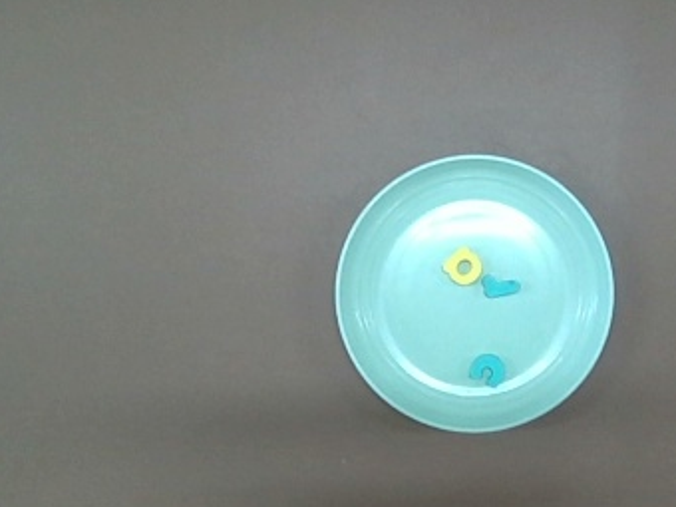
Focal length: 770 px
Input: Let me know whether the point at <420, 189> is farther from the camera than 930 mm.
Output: Nope
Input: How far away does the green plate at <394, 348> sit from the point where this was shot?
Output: 561 mm
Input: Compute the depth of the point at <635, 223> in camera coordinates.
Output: 546 mm
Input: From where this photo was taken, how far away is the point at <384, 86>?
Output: 573 mm
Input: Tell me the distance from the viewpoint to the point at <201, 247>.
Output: 592 mm
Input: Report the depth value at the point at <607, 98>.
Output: 550 mm
